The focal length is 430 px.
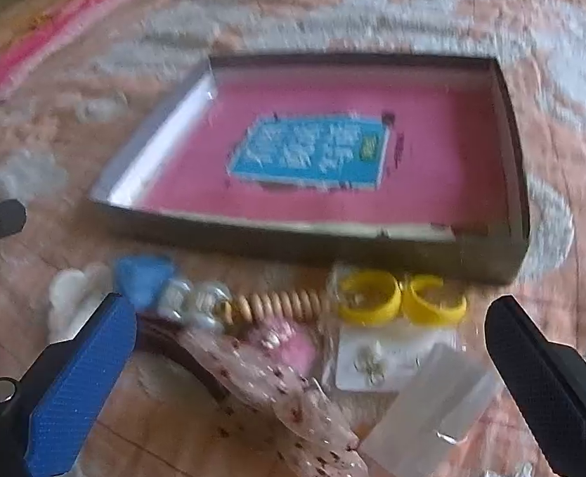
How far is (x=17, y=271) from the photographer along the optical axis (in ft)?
1.041

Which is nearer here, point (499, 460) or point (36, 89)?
point (499, 460)

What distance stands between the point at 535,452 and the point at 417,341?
9.2 cm

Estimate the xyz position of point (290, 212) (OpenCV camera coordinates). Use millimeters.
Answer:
(-2, -19, 308)

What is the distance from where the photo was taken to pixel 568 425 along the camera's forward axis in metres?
0.069

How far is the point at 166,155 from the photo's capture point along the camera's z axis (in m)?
0.381

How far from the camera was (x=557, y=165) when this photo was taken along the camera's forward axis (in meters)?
0.289

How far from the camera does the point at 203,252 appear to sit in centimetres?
30.0

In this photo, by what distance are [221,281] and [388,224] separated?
0.117m

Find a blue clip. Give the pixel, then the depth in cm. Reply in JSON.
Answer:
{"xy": [142, 275], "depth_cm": 25.5}

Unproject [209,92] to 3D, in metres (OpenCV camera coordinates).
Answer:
(-0.091, -0.153, 0.435)

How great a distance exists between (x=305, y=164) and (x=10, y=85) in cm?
60.3

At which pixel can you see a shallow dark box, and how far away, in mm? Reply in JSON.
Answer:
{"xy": [511, 169], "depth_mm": 270}

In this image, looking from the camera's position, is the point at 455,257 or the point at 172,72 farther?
the point at 172,72

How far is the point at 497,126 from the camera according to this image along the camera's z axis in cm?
33.1

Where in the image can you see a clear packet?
[431,416]

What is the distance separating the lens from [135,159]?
347 millimetres

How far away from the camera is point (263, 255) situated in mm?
281

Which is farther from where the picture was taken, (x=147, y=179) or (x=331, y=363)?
(x=147, y=179)

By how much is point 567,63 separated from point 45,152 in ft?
1.989

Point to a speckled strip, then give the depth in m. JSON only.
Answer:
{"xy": [308, 430], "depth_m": 0.178}
